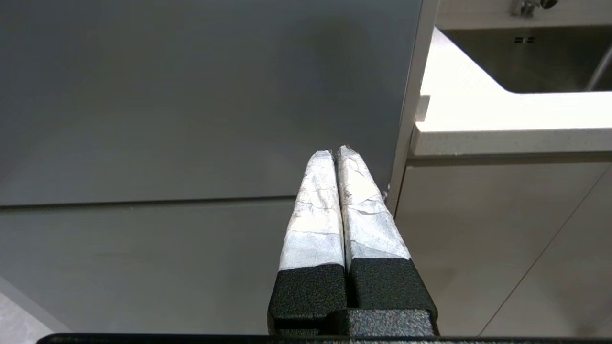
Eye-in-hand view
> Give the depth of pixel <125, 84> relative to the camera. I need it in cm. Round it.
27 cm
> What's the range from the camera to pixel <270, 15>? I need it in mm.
240 mm
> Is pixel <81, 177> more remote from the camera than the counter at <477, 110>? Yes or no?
no
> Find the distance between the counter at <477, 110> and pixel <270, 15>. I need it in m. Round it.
0.34 m
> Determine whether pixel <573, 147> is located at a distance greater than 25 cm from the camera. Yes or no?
yes
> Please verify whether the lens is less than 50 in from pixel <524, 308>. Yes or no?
yes
